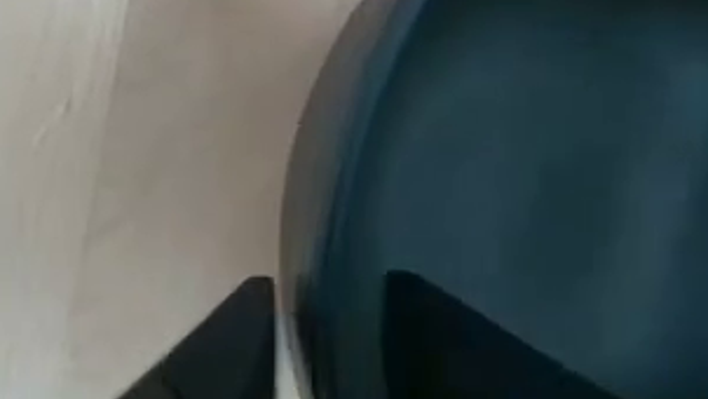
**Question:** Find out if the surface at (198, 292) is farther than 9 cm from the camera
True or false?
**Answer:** true

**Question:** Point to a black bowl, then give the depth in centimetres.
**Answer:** (662, 172), 17.8 cm

